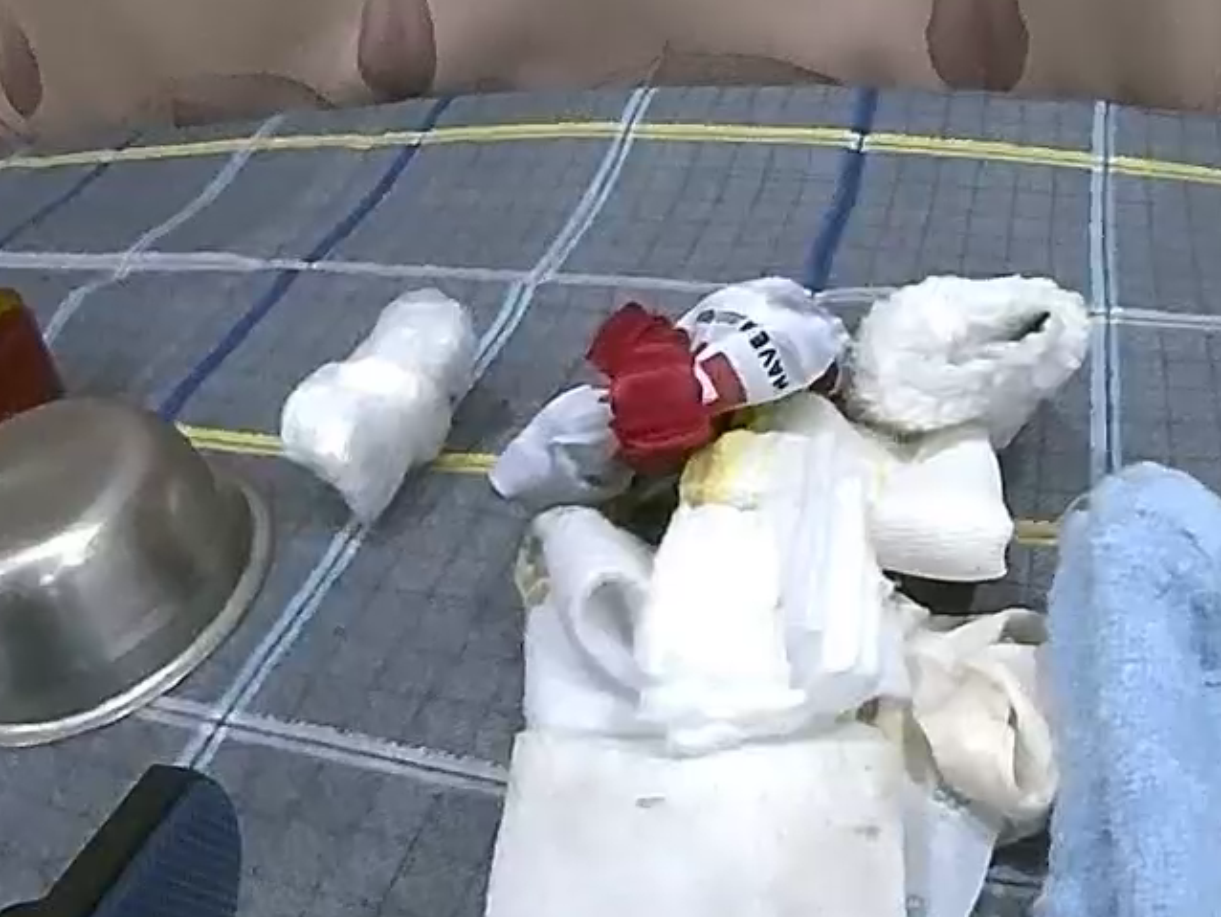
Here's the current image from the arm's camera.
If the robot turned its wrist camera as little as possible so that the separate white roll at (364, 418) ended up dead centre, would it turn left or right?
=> left
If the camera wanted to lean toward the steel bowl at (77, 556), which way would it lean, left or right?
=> left
